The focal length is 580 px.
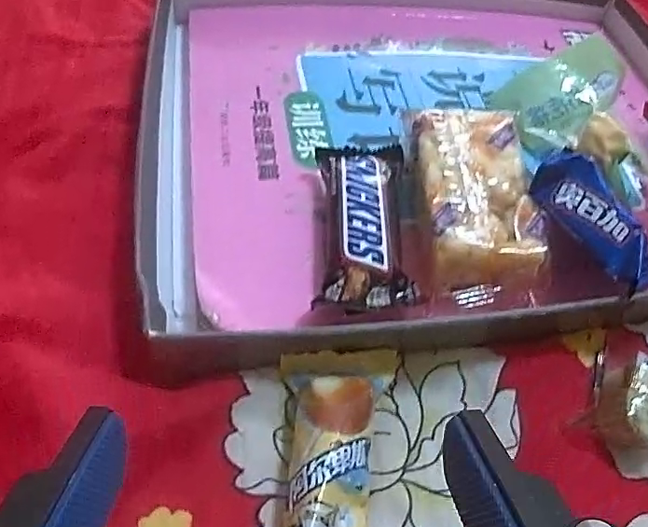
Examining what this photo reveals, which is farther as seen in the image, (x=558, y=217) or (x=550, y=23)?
(x=550, y=23)

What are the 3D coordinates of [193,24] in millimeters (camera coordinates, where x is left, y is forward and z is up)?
(72, 299, 135)

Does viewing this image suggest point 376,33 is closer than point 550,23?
Yes

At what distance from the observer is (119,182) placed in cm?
23.5

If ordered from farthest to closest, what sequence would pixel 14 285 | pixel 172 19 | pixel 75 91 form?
pixel 172 19 → pixel 75 91 → pixel 14 285

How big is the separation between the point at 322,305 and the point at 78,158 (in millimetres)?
128

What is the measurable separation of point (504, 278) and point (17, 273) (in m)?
0.19

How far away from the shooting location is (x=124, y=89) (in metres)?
0.26

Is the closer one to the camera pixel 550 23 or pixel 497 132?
pixel 497 132

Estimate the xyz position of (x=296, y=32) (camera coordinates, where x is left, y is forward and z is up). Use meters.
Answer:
(0.014, 0.306, 0.130)

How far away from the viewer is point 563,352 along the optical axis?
21.7 centimetres

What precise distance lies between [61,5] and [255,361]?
25.2 centimetres

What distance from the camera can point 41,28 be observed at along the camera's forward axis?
27.9 centimetres

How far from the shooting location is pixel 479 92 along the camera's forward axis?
0.959 feet

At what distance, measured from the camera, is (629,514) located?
0.613 feet

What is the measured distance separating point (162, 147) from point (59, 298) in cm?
8.1

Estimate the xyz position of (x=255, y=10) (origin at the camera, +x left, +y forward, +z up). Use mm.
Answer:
(39, 311, 147)

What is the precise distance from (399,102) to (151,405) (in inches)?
7.44

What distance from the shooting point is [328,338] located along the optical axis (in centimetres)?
18.5

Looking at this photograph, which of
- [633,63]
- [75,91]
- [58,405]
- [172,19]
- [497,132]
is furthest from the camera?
[633,63]

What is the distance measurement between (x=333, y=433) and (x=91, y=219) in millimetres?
131

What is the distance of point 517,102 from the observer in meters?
0.28

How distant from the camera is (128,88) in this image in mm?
265
